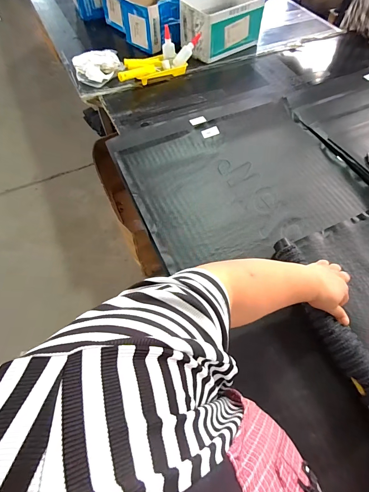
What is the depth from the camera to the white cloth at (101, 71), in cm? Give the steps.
Edge pixels: (73, 66), (124, 66)
Physical span across the view ≈ 18.0 cm
Apparent span = 124 − 73 = 51 px
Focal length ≈ 280 px
Depth = focal length × physical span ÷ apparent span = 280 × 18.0 ÷ 51 = 98.8 cm
